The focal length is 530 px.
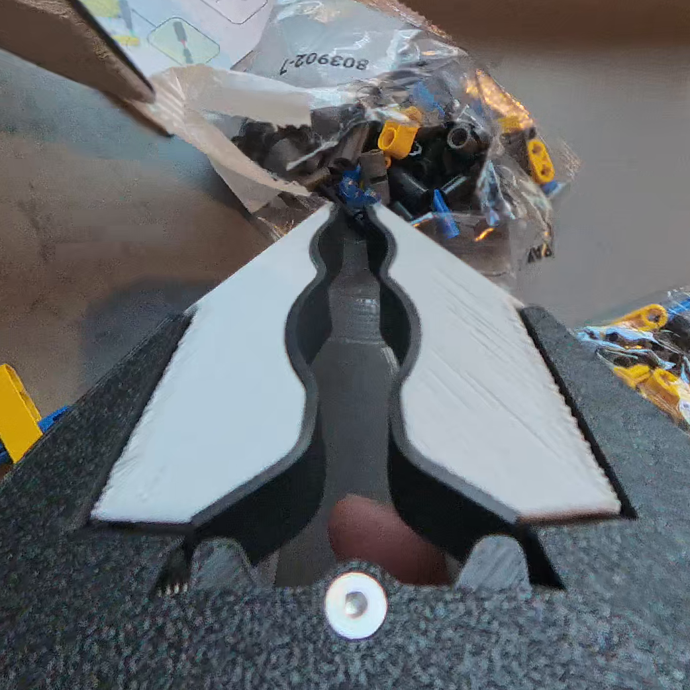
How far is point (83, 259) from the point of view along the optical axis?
0.507ft

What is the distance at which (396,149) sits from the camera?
139 mm

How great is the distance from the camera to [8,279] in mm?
150

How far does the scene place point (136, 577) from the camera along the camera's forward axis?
6.3cm

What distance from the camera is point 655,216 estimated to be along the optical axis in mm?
194

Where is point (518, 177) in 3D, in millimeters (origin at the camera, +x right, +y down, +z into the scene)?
(55, -54, 160)

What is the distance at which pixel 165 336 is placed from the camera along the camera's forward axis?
0.302 ft

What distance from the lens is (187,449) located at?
0.075 metres

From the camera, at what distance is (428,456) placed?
2.89 inches

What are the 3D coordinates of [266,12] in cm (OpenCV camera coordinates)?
(-2.9, -12.3, 18.0)

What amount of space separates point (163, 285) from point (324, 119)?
0.223 ft

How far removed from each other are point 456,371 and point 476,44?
0.558ft

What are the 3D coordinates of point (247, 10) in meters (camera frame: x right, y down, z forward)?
(-0.035, -0.123, 0.178)

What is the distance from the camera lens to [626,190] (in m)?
0.194
